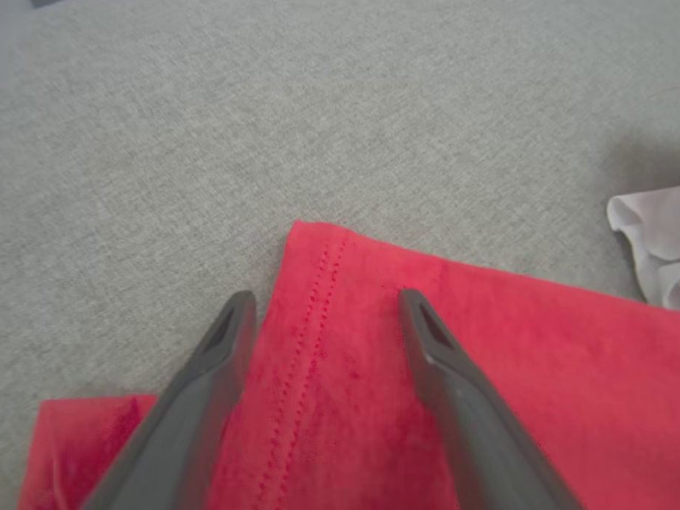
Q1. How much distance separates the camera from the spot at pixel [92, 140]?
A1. 5.0 inches

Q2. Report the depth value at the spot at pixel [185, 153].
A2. 5.1 inches

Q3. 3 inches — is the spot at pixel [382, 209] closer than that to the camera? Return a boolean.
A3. false

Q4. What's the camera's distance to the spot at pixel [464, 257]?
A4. 5.1 inches

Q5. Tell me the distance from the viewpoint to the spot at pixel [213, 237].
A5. 4.6 inches

